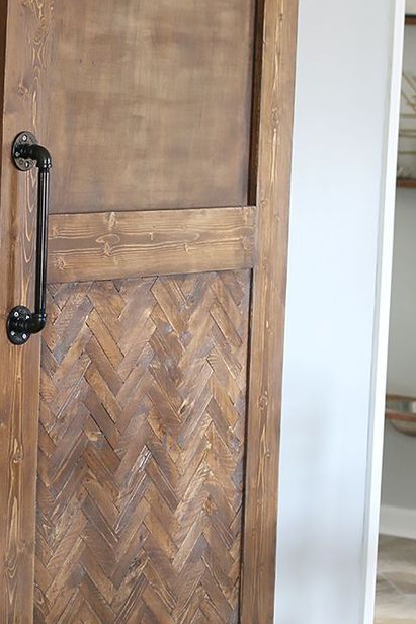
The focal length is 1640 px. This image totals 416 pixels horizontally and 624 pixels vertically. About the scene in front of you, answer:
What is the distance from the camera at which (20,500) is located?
3.53 metres

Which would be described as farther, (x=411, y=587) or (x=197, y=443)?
(x=411, y=587)

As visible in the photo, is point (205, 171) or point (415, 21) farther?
point (415, 21)

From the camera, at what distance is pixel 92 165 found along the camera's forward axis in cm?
361

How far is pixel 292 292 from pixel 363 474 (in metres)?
0.60

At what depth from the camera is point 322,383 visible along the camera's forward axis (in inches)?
168

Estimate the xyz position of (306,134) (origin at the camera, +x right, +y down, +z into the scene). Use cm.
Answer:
(25, -45, 415)

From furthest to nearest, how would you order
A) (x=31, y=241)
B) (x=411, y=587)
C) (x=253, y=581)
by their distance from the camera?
(x=411, y=587), (x=253, y=581), (x=31, y=241)

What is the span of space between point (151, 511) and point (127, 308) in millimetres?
485

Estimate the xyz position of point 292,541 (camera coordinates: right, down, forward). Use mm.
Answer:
(216, 588, 4239)

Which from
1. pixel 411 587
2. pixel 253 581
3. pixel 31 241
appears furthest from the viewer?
pixel 411 587

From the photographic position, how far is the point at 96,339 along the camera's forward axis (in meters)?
3.66

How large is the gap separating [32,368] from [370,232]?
3.99ft

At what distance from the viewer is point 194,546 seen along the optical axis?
3.95 m

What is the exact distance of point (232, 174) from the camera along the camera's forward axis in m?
3.93

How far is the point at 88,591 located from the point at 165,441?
0.39 metres

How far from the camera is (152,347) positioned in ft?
12.4

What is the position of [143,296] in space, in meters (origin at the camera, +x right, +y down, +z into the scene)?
(-0.15, -0.04, 3.76)

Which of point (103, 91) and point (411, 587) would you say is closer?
point (103, 91)

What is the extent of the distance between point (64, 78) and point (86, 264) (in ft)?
1.34

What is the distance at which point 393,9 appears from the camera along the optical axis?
4.33 m

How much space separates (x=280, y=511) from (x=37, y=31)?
56.6 inches

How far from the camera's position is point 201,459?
3937 millimetres
